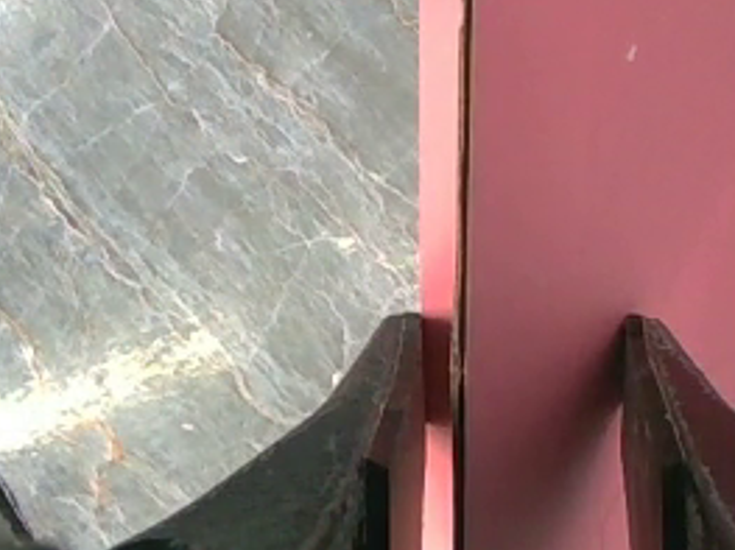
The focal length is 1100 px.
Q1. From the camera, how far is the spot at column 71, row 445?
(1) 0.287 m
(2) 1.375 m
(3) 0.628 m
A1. 1

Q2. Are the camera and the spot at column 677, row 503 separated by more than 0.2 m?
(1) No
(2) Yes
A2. 1

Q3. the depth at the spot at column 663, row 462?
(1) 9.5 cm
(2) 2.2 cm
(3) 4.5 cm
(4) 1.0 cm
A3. 1

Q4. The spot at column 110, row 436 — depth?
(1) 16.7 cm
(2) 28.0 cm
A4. 2

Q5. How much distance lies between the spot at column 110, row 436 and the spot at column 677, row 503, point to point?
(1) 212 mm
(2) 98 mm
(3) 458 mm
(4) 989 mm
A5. 1

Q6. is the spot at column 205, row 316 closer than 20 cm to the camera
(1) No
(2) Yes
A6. 1

